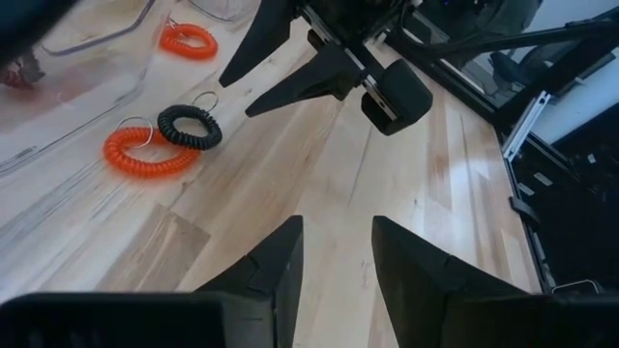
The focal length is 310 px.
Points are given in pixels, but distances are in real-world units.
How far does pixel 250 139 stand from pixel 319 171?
71mm

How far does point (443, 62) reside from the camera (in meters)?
0.678

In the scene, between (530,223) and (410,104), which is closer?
(410,104)

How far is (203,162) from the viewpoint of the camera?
0.779ft

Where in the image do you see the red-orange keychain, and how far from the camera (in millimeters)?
(145,153), 215 millimeters

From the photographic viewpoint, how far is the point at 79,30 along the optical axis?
250 millimetres

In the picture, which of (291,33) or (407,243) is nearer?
(407,243)

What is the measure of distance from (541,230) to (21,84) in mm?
626

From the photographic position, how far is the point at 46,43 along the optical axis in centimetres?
22.7

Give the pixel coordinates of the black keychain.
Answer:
(190, 126)

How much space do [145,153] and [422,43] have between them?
58.9cm

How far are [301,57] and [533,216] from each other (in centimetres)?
41.9

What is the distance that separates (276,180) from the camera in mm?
265

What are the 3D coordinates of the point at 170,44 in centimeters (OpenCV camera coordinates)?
(-13.1, -12.3, 28.9)

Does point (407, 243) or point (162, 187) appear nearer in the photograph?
point (407, 243)

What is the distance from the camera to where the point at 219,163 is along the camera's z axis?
0.802 feet

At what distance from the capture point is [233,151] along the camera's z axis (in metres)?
0.259

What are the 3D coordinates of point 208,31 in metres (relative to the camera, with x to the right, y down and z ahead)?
(-0.113, -0.159, 0.340)

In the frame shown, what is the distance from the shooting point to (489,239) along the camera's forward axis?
388mm
